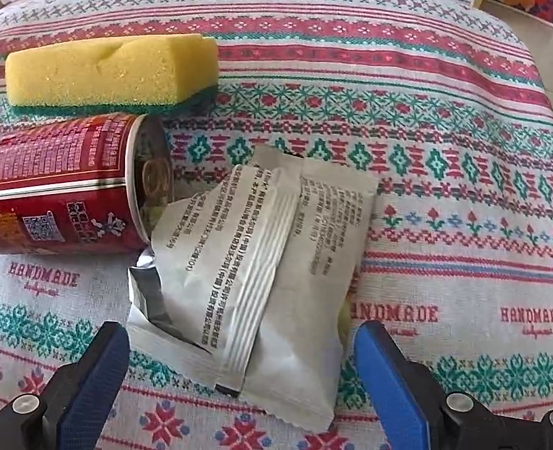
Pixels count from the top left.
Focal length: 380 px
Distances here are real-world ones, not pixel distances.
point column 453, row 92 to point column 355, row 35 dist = 6.5cm
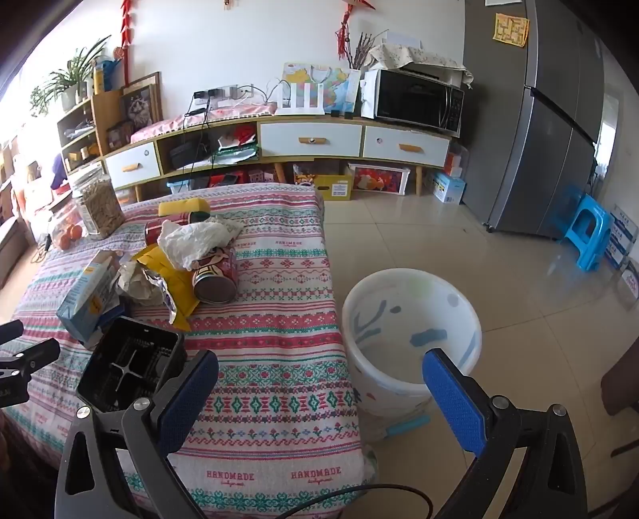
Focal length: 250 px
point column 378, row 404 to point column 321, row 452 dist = 15.6cm
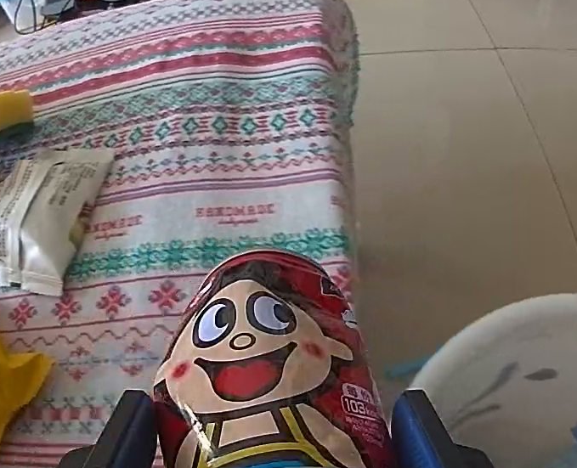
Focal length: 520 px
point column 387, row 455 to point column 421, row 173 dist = 61.4cm
